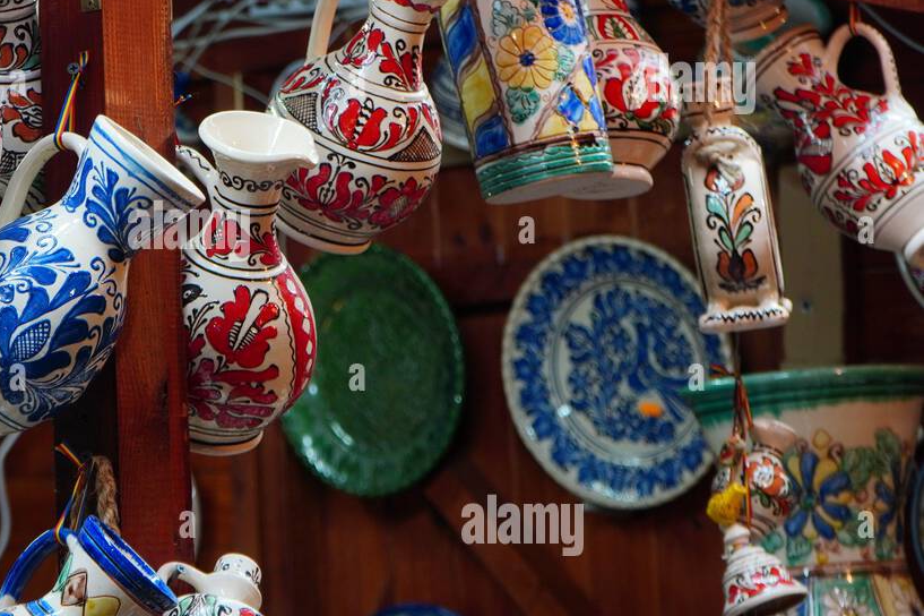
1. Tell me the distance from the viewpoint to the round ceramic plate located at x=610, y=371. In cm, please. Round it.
251
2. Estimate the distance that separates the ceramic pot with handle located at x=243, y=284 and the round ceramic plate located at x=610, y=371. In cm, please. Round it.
99
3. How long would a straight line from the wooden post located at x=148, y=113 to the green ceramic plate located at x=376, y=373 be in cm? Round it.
114
